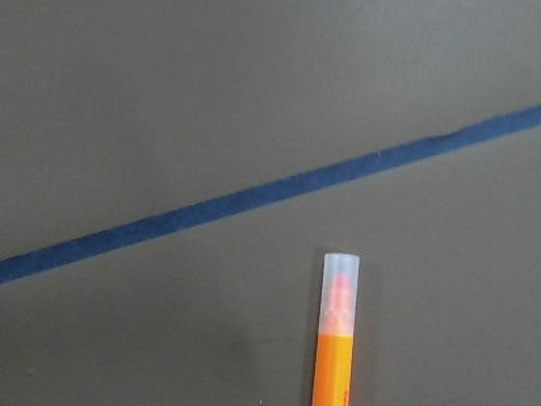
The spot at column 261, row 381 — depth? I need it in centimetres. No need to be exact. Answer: Close to 27 cm.
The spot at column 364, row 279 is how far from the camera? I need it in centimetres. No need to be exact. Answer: About 28 cm from the camera.
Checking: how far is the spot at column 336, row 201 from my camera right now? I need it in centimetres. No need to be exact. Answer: It's roughly 28 cm from the lens.
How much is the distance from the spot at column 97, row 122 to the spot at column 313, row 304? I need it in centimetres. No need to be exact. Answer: Best guess: 13 cm.
